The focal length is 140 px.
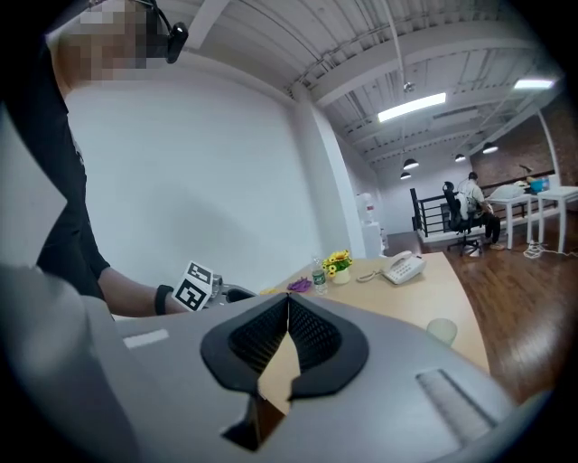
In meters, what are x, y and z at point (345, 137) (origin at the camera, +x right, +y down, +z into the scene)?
(1.386, -2.253, 2.893)

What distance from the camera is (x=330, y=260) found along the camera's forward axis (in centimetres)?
71.9

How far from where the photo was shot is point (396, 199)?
174.03 inches

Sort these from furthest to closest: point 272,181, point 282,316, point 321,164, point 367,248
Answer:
point 367,248 > point 321,164 > point 272,181 > point 282,316

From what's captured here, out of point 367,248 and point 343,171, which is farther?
point 367,248

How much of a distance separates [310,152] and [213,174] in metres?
1.11

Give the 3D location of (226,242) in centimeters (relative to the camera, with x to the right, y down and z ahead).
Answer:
(-36.5, 8.2, 74.3)

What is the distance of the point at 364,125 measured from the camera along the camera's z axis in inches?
100.02

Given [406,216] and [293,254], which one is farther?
[406,216]

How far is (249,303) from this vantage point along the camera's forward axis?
0.290 feet

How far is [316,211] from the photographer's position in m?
1.44

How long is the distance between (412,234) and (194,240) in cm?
516.9

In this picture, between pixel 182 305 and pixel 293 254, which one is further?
pixel 293 254

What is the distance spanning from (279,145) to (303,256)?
1064 mm

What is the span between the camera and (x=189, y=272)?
0.720ft

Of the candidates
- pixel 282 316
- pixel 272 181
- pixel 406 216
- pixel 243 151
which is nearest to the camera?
pixel 282 316

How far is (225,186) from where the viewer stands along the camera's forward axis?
2.563ft

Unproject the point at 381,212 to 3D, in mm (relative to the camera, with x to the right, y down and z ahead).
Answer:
(3509, -599, 4630)

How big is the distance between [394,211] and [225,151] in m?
5.80

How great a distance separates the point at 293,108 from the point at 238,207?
1576mm

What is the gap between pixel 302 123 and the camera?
1.41m

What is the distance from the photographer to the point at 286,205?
113.1 centimetres

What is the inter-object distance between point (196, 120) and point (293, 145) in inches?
37.73
